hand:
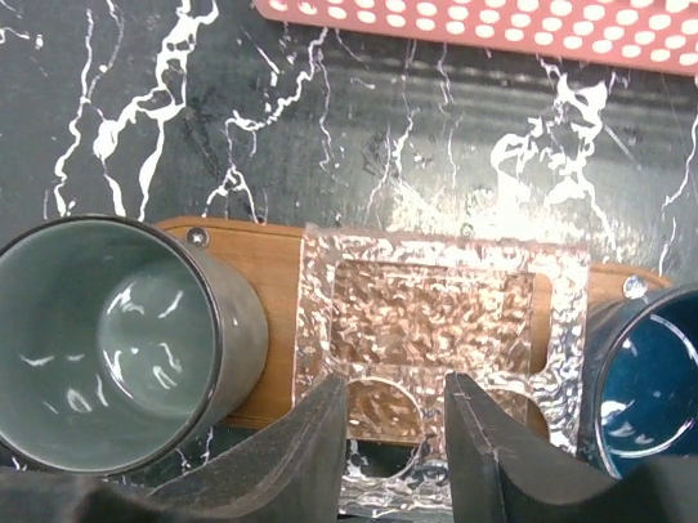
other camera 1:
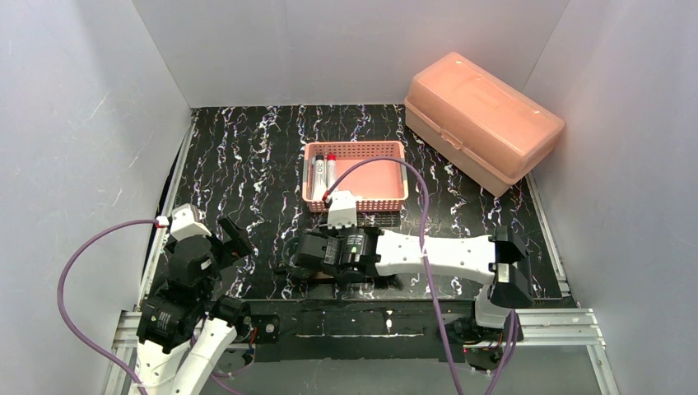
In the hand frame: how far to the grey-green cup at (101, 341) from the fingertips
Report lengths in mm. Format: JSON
{"value_mm": 174}
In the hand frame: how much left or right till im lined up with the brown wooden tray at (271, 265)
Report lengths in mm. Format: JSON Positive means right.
{"right_mm": -55}
